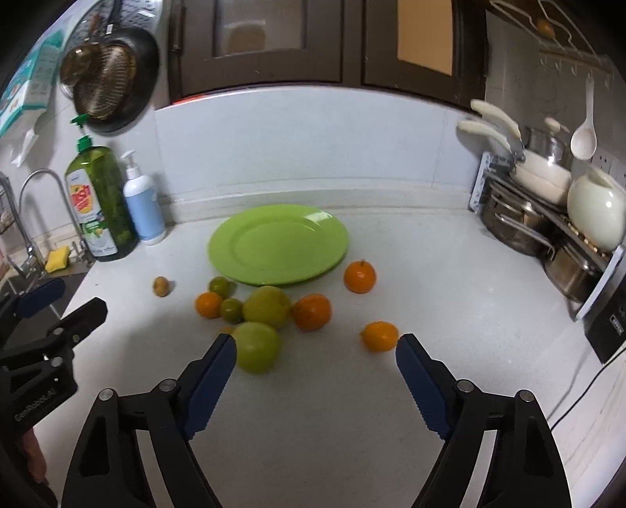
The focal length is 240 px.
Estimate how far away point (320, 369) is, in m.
0.227
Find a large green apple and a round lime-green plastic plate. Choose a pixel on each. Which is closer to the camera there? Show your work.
Large green apple: at (256, 347), depth ≈ 19.8 cm
Round lime-green plastic plate: at (279, 244), depth ≈ 38.3 cm
Comparison: 19.8 < 38.3
Closer: large green apple
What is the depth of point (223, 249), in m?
0.356
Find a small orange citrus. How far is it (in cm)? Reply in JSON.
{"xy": [378, 336], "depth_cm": 22.9}
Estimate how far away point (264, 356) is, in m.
0.198
